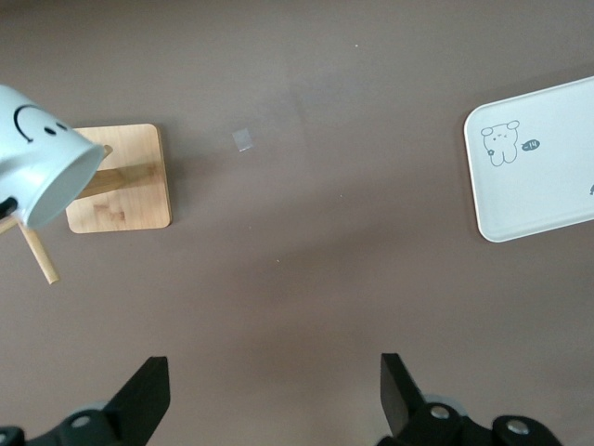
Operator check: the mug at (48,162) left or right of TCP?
Left, I think.
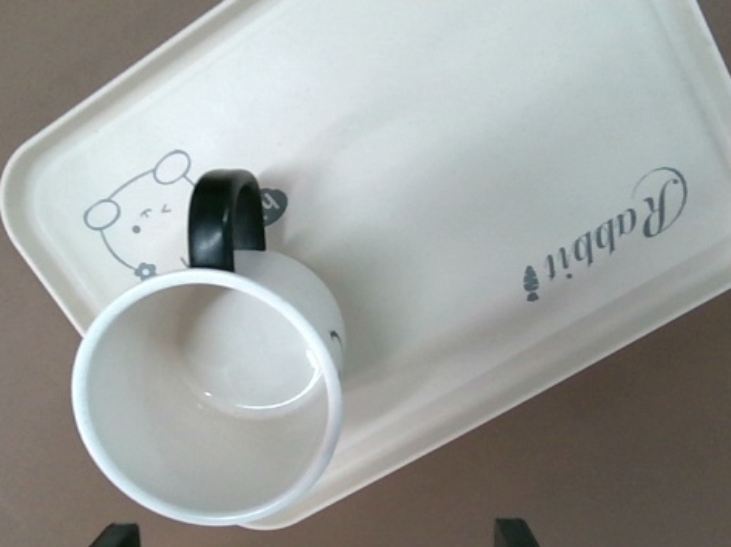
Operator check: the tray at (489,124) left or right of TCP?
Right, I think.
